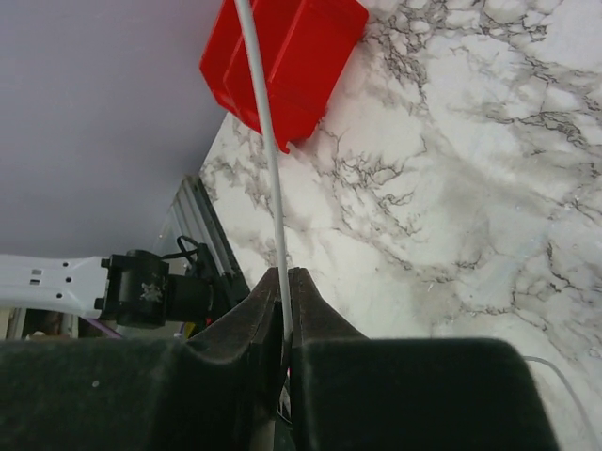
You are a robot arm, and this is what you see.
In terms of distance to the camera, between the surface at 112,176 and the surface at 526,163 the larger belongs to the surface at 112,176.
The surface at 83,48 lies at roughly 0.533 m from the camera.
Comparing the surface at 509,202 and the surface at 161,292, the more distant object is the surface at 161,292.
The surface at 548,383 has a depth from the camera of 0.203 m.
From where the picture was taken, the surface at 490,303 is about 0.235 m away.
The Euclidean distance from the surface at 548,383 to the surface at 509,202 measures 0.110 m.
